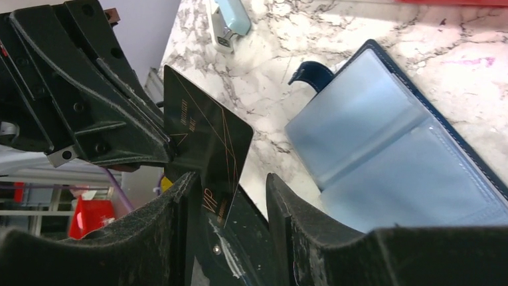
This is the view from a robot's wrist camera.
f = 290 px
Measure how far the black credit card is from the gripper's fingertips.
Distance is 30 millimetres.
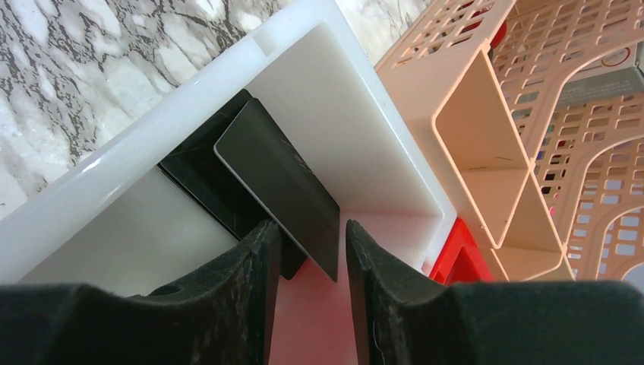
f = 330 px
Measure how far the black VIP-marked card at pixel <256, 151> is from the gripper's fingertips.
Distance is 49 millimetres.
